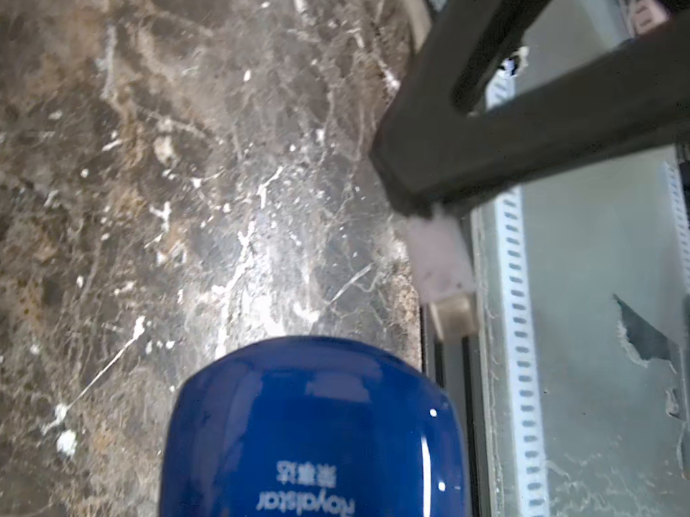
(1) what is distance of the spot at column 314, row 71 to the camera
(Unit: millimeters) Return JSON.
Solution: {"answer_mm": 324}
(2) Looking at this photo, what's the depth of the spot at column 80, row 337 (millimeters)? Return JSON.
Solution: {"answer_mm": 199}
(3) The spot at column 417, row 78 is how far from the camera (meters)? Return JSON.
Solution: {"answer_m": 0.084}
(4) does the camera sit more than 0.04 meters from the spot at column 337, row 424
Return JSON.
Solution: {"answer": true}
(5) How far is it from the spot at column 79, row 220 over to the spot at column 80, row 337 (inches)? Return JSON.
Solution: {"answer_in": 2.1}
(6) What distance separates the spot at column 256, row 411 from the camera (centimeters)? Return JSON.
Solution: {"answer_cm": 7.1}
